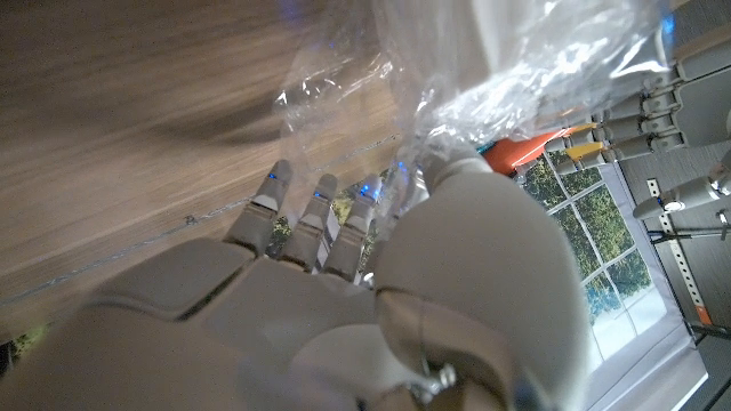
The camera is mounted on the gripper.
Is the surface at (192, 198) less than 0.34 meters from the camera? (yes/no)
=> yes
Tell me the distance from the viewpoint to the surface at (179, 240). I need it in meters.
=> 0.346 meters
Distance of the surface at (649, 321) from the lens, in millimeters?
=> 732 millimeters
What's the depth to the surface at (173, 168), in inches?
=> 6.6 inches
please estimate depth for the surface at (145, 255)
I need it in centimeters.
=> 33.0 centimeters
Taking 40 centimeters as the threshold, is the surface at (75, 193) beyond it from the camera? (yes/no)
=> no
